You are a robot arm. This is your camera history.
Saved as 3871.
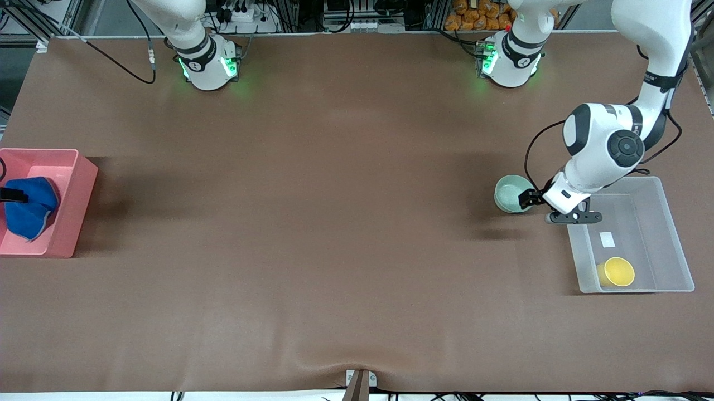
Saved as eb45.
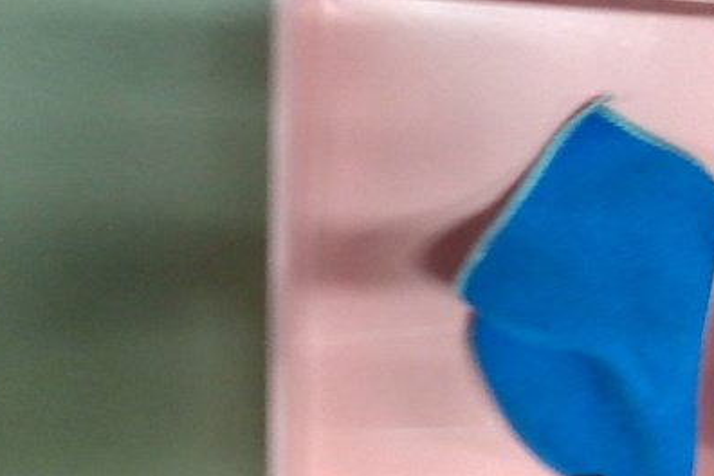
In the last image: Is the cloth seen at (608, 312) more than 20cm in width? no
